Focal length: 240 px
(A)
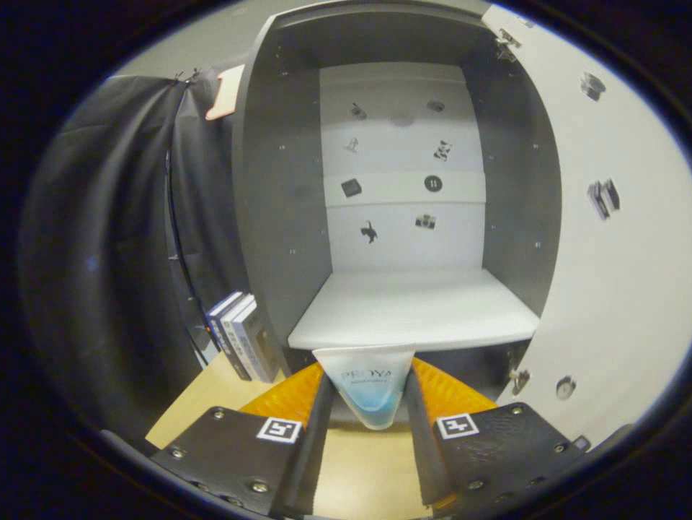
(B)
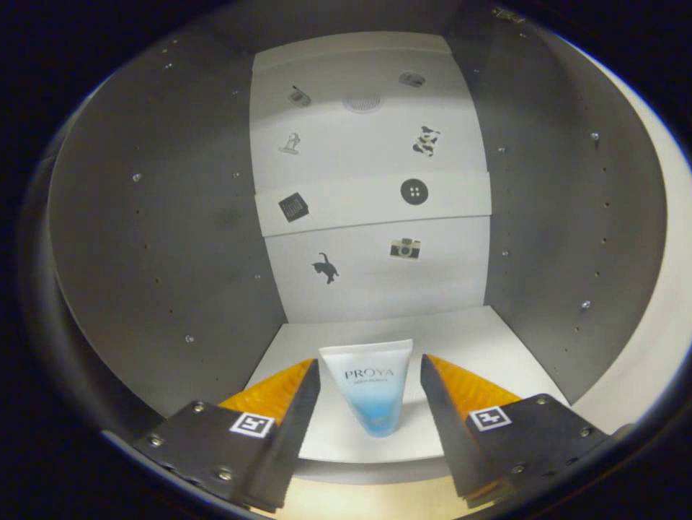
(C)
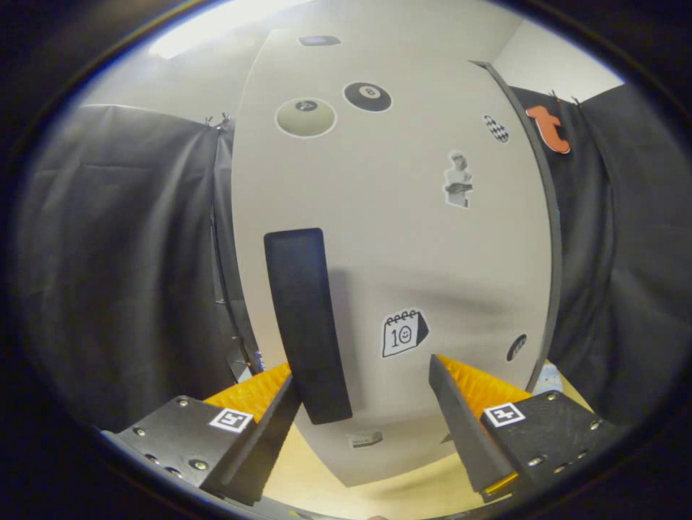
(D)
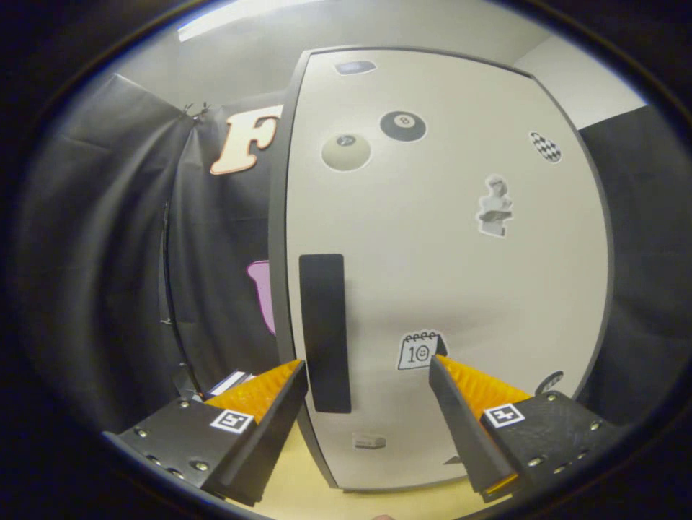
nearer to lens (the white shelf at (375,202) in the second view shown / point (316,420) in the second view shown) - Point (316,420) in the second view shown
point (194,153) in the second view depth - 19.8 cm
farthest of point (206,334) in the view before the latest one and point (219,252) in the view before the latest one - Point (219,252) in the view before the latest one
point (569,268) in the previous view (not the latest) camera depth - 61.5 cm
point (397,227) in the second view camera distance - 35.5 cm
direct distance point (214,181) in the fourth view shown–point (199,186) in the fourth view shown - 6.5 cm
